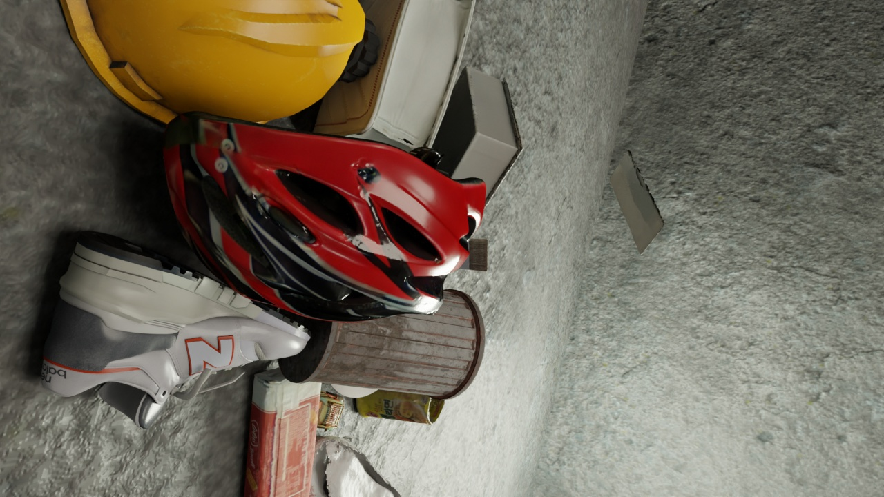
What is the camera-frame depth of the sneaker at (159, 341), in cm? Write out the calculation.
Opposite edges: (72, 252), (302, 350)
Actual size across the line of sight ≈ 20.1 cm
Size in pixels = sqrt((302 - 72)^2 + (350 - 252)^2) = 250 px
Focal length ≈ 630 px
Distance = focal length * actual size / size in pixels = 630 * 20.1 / 250 = 50.7 cm
